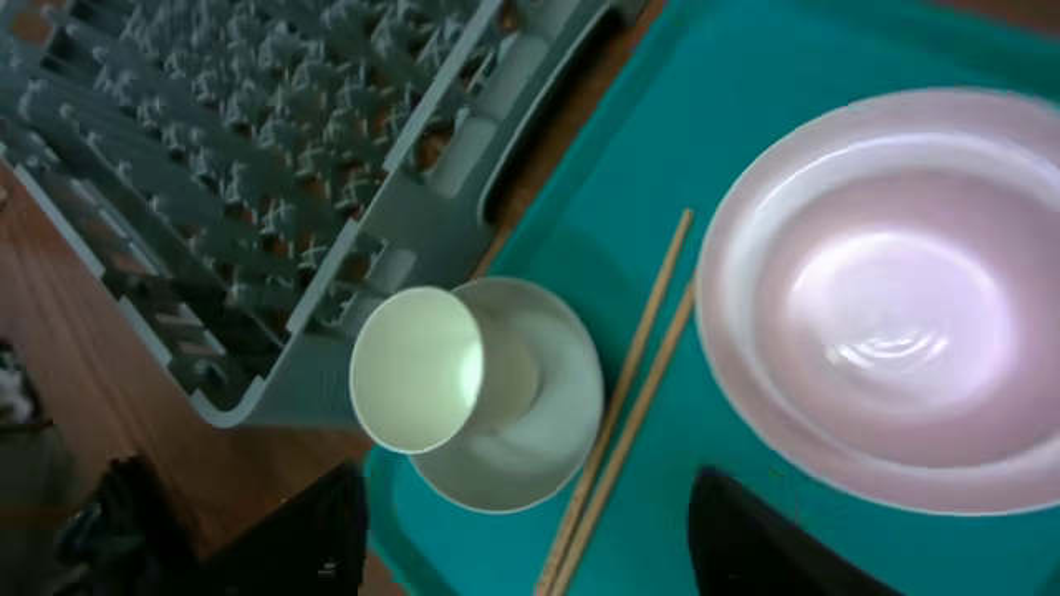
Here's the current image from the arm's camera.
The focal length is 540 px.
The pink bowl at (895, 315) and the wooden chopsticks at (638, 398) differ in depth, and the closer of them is the pink bowl.
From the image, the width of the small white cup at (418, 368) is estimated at eight centimetres.
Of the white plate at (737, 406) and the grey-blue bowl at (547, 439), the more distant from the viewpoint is the grey-blue bowl.
